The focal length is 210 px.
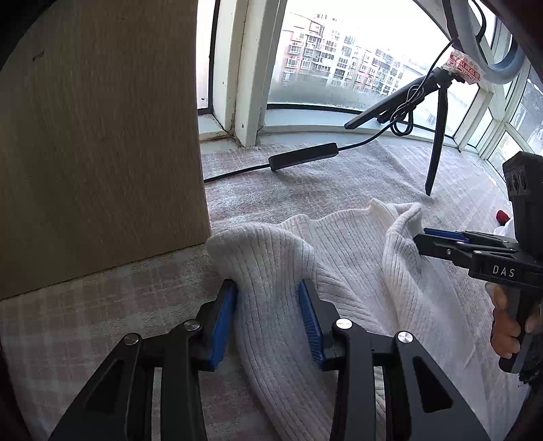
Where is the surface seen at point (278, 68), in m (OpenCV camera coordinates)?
(0.013, -0.213, 0.215)

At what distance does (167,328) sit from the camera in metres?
0.108

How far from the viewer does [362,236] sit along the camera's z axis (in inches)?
6.93

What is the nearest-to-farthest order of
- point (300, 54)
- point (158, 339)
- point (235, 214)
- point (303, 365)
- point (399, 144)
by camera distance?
point (158, 339)
point (303, 365)
point (235, 214)
point (300, 54)
point (399, 144)

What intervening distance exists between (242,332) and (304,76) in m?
0.314

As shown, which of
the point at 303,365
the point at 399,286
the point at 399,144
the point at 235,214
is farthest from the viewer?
the point at 399,144

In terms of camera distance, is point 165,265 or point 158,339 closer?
point 158,339

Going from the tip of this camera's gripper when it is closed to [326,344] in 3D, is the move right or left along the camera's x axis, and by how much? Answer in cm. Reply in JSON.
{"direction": "right", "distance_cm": 2.2}

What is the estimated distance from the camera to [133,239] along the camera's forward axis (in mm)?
123

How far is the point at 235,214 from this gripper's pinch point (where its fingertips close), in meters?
0.068

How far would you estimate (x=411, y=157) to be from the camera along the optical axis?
0.327m

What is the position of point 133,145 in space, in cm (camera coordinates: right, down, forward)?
(-7.1, -4.4, 8.6)

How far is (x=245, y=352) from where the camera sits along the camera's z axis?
0.102m

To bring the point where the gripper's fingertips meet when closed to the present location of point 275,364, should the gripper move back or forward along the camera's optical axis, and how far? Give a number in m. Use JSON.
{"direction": "back", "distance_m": 0.031}

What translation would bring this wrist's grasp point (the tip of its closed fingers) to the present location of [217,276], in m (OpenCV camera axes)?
(-0.034, -0.003, 0.005)

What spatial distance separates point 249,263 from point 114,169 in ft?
0.315

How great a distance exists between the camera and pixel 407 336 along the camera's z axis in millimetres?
61

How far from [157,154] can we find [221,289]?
82mm

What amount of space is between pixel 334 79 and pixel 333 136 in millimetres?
98

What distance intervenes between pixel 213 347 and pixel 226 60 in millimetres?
244

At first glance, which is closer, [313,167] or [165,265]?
[165,265]

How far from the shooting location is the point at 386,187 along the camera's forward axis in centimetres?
23.6

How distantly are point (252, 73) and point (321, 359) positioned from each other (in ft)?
0.754

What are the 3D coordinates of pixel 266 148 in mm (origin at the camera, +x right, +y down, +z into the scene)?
(-3, -96, 236)

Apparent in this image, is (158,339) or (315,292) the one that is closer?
(158,339)

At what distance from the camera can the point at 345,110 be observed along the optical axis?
1.020 ft

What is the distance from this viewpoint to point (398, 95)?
0.659 ft
